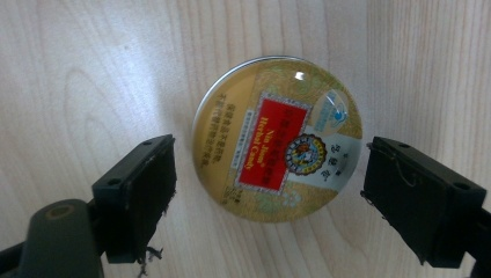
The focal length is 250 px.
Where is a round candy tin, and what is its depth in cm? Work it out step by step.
Pixel: (277, 138)
Edge pixels: (192, 139), (359, 139)
Apparent span = 359 - 192 = 167 px
Physical span: about 6.9 cm
Distance = focal length * physical span / apparent span = 250 * 6.9 / 167 = 10.3 cm
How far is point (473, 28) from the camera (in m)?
0.119
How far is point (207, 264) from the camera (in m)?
0.147
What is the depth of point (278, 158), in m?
0.104
